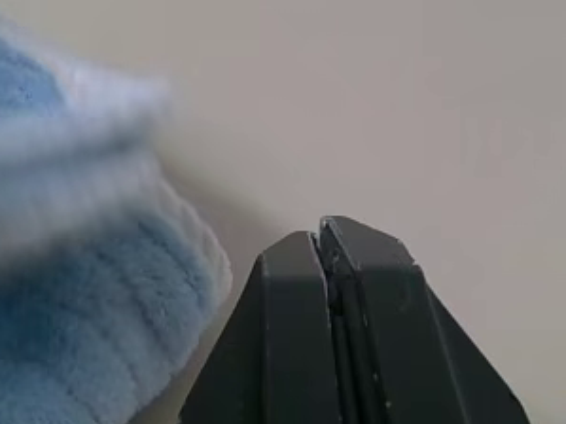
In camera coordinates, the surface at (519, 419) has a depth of 6.6 centimeters.
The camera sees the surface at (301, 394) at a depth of 6.4 centimeters.
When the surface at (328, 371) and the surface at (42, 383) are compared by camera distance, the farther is the surface at (42, 383).
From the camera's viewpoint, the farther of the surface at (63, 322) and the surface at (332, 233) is the surface at (63, 322).
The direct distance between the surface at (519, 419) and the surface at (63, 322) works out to 7.9 centimeters.
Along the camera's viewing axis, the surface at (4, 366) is 11.6 centimeters out.
